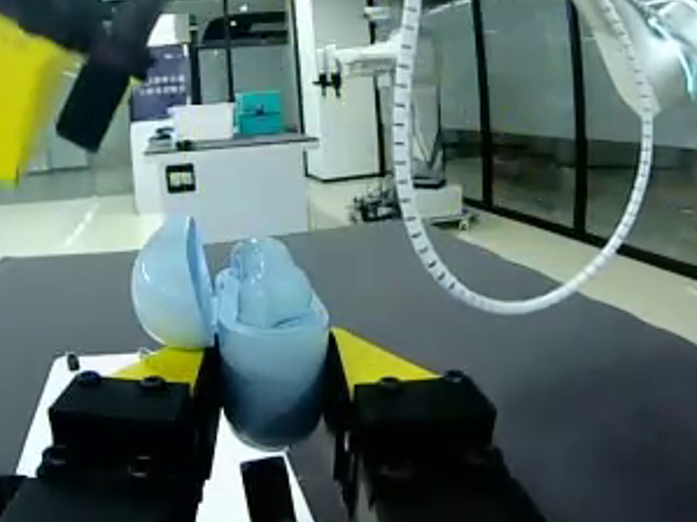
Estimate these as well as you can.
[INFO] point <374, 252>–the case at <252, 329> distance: 567 mm
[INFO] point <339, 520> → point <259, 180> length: 2413 mm
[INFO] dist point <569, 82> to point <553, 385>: 2890 mm
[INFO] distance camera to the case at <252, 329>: 101 mm
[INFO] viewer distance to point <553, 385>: 327 mm
